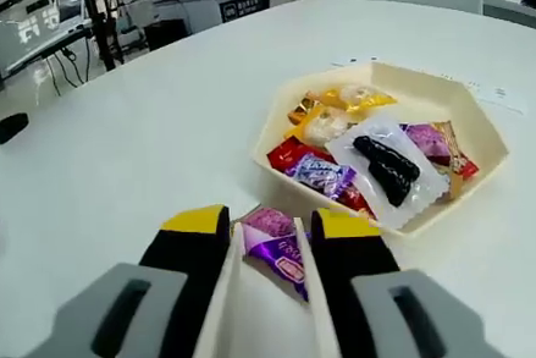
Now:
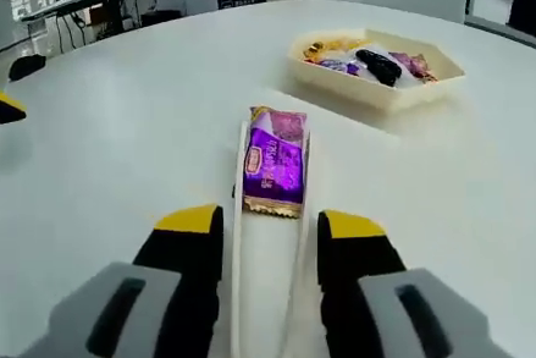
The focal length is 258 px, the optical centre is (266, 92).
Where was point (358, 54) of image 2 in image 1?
[357, 143]
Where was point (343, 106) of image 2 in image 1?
hidden
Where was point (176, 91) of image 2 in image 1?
[134, 186]
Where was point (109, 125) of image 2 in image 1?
[69, 237]
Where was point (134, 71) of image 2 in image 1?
[101, 144]
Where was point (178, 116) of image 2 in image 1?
[131, 235]
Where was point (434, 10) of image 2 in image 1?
[448, 0]
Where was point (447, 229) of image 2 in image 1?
out of view
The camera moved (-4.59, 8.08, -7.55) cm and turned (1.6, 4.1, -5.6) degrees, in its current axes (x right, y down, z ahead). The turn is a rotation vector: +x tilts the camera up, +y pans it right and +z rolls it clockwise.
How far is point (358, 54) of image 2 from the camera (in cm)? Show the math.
In image 1: (357, 143)
Lens distortion: small
With the camera's turn undone = (357, 143) rotated by (-1.6, -4.1, 5.6) degrees = (332, 157)
Shift in y = 157 − 54 = 103 px
Pixels from centre = 157 − 92 = 65 px
Depth = (focal length × move down − pixels from centre × move ahead) / shift = (258 × 8.08 − 65 × (-7.55)) / 103 = (2084.64 − (-490.75)) / 103 = 2575.39 / 103 = 25.0 cm
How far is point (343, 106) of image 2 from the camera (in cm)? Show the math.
In image 1: hidden, so can't triangulate
Estimated depth ≈ 22.6 cm
